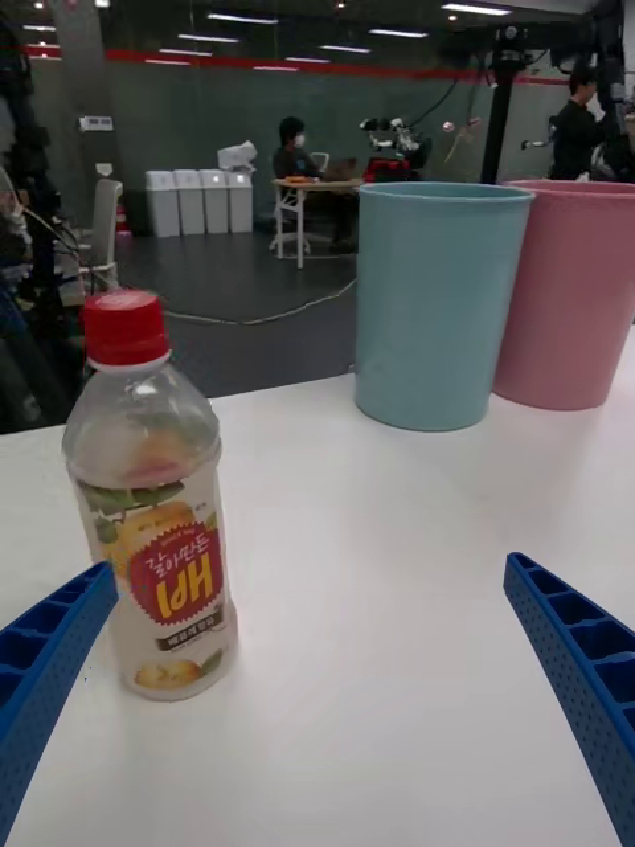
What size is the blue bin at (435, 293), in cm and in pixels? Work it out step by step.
Actual span ≈ 26.7 cm
Opposite edges: (441, 431), (447, 183)
Apparent span = √((447 − 441)² + (431 − 183)²) = 248 px
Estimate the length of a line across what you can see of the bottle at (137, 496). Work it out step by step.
Actual span ≈ 6.0 cm
Opposite edges: (80, 512), (217, 476)
Apparent span = √((217 − 80)² + (512 − 476)²) = 142 px
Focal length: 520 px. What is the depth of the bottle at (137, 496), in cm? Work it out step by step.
Distance from the camera = focal length × actual span ÷ apparent span = 520 × 6.0 ÷ 142 = 22.0 cm
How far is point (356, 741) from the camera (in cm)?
25.4
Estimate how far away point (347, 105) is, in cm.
673.5
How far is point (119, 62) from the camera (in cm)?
577.3
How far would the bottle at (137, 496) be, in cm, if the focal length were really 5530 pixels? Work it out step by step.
Distance from the camera = focal length × actual span ÷ apparent span = 5530 × 6.0 ÷ 142 = 233.7 cm
